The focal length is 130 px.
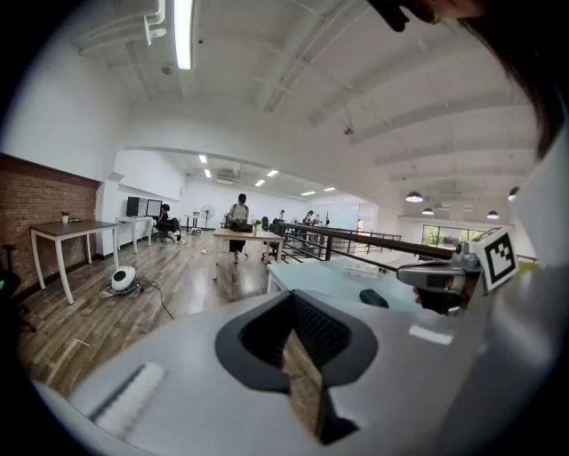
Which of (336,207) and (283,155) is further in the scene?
(336,207)

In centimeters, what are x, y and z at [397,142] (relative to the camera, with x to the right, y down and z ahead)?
(295.4, -223.2, 260.3)

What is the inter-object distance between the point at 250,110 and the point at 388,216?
6172 millimetres

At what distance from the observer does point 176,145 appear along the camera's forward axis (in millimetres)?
1720

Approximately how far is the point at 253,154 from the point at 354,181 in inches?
120.87

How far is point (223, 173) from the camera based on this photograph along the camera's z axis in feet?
17.338

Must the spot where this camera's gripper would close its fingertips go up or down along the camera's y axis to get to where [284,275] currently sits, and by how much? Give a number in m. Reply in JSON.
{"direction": "down", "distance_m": 0.235}

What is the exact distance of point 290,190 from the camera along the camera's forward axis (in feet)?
18.417

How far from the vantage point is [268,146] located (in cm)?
250.1

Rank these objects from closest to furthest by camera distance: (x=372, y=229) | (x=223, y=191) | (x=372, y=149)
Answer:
(x=372, y=149) → (x=372, y=229) → (x=223, y=191)

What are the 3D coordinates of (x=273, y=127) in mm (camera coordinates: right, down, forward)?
(-291, -2069, 2451)

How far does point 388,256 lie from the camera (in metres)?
5.009

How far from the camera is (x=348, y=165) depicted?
355.9cm

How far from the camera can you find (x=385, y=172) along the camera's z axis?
4.131 metres

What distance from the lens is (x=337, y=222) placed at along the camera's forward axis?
5202 mm

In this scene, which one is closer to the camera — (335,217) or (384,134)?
(384,134)

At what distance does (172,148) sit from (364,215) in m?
6.079

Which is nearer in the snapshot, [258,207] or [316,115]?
[316,115]

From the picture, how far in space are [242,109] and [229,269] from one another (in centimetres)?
317.5

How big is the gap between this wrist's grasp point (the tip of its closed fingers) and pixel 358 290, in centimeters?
66.9

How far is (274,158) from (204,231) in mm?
4803

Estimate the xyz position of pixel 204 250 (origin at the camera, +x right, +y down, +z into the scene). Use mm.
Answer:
(-2133, 646, 3080)

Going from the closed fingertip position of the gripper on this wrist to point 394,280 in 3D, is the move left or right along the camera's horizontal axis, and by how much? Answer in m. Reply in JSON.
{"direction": "right", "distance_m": 0.709}

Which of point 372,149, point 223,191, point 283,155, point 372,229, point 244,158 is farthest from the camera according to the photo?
point 223,191

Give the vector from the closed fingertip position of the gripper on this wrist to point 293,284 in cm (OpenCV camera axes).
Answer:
(2.5, 24.1, 52.4)

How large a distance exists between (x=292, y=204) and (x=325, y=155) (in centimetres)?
277.6

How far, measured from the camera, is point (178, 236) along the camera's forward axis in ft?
11.479
